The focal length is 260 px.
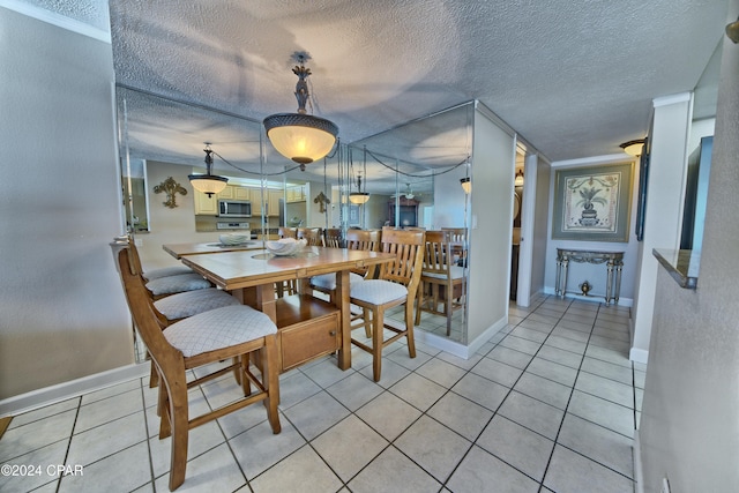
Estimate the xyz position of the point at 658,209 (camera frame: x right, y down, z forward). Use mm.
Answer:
(2294, -293, 2062)

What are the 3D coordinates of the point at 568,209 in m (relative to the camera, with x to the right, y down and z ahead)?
(2.98, -0.55, 3.89)

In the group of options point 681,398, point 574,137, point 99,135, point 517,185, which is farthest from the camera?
point 517,185

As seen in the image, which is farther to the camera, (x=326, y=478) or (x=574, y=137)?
(x=574, y=137)

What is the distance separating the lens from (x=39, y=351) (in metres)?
1.57

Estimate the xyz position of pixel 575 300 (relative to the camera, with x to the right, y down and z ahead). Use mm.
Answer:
(3000, 790, 3785)

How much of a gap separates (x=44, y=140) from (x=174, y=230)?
3.30 ft

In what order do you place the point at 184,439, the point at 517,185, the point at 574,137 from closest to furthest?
the point at 184,439
the point at 574,137
the point at 517,185

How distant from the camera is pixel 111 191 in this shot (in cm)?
174

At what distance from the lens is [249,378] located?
59.9 inches

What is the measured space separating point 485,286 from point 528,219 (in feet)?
5.05

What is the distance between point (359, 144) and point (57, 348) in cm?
309

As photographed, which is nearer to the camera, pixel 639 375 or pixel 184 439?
pixel 184 439

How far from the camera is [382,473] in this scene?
1.17 meters

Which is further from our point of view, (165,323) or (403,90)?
(403,90)

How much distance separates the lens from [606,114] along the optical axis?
2.26 meters

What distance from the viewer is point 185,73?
1.75 m

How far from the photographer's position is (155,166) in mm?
2219

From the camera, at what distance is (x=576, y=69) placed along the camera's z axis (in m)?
1.62

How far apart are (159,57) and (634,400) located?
368 centimetres

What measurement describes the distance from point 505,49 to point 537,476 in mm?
2149

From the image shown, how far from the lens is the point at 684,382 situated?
70cm

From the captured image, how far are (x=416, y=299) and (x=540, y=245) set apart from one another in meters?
2.38
